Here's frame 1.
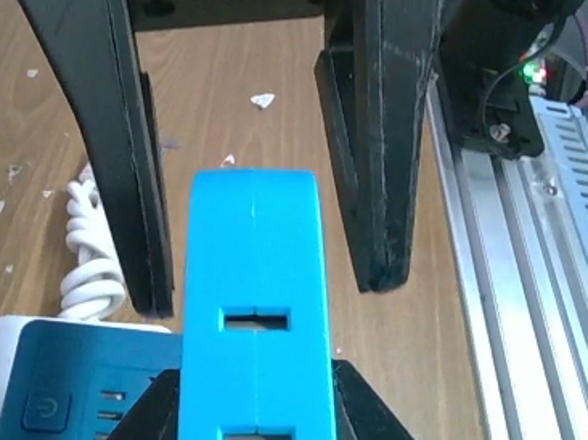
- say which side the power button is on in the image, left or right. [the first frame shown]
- left
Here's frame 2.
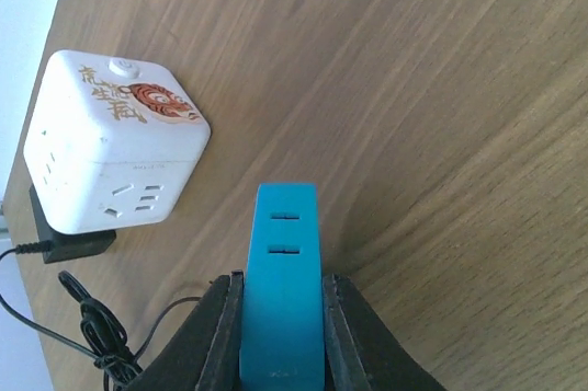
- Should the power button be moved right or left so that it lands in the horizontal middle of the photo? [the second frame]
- right
